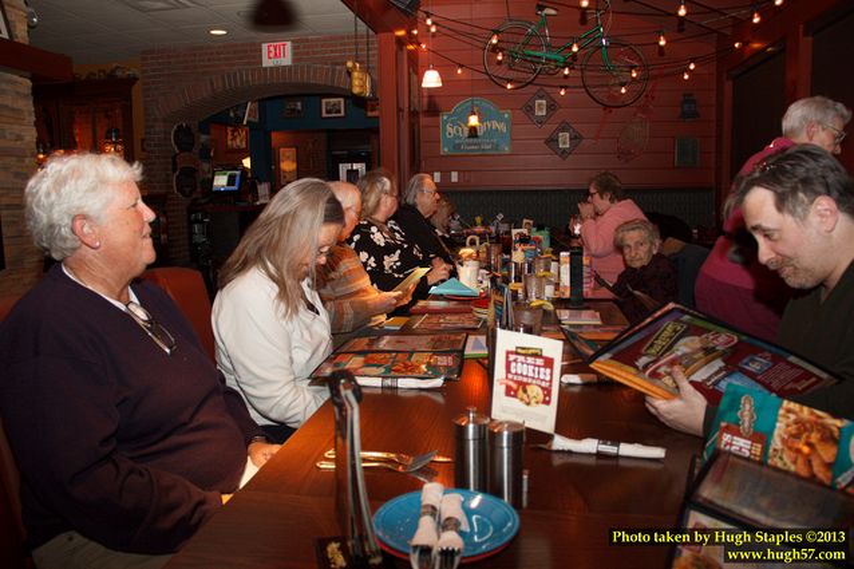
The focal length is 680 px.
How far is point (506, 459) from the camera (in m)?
1.162
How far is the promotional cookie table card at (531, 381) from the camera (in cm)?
137.8
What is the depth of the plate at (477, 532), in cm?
107.8
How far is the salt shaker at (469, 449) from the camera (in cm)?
117.7
